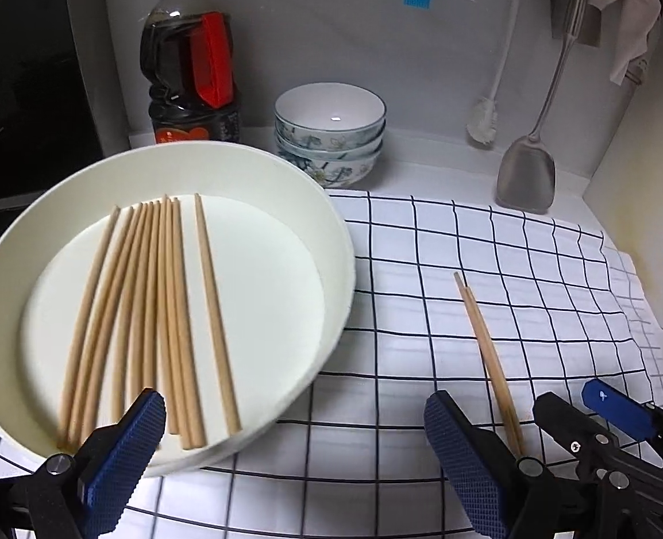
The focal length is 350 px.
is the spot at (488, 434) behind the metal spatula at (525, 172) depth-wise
No
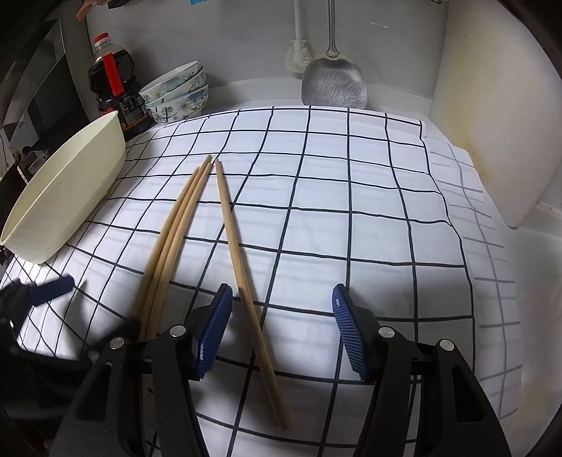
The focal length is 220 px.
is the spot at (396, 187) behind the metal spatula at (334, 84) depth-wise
No
